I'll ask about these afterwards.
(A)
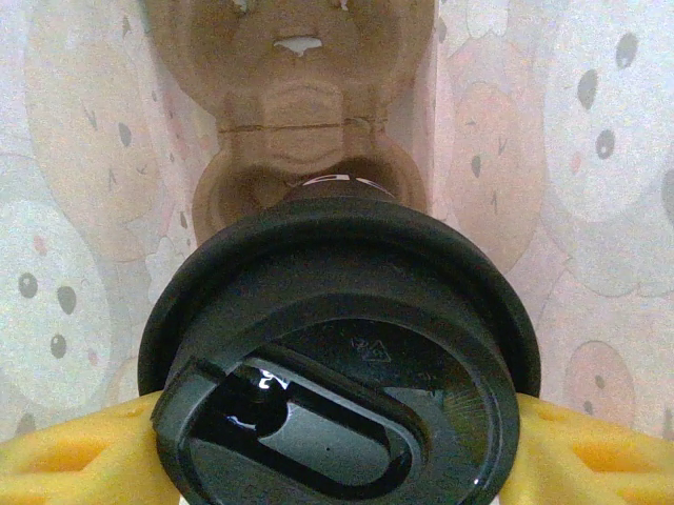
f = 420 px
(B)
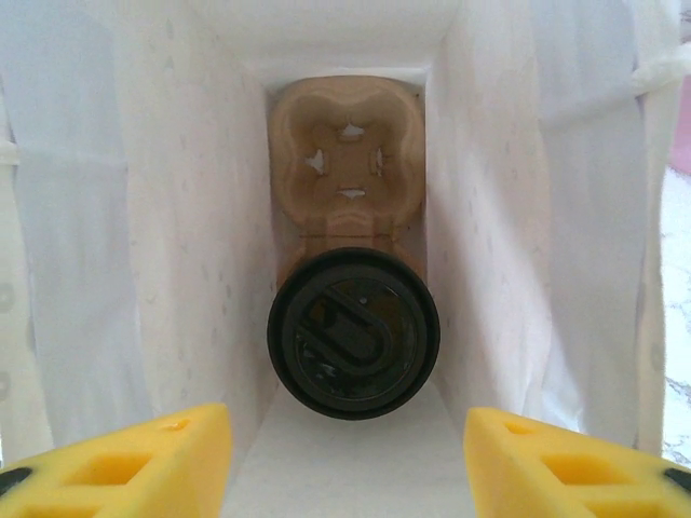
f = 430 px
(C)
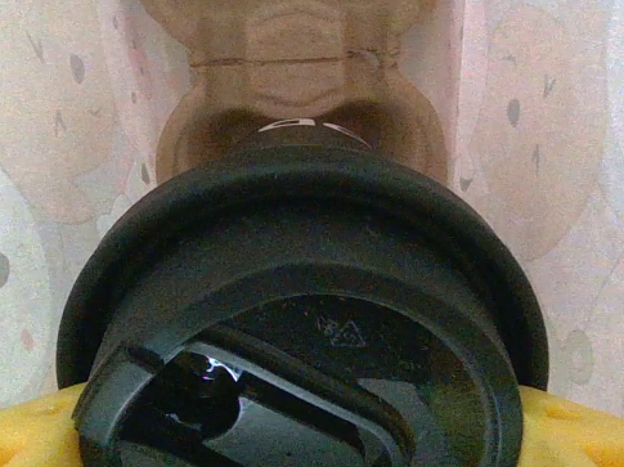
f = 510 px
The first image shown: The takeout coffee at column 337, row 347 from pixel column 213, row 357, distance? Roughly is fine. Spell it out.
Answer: Two centimetres
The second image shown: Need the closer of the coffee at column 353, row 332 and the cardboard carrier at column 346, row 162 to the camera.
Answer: The coffee
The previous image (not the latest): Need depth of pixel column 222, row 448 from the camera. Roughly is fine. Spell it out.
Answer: Nine centimetres
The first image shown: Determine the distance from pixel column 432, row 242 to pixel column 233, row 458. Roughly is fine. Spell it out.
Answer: Five centimetres
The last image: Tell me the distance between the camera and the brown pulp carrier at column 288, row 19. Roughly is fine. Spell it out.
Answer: Nineteen centimetres
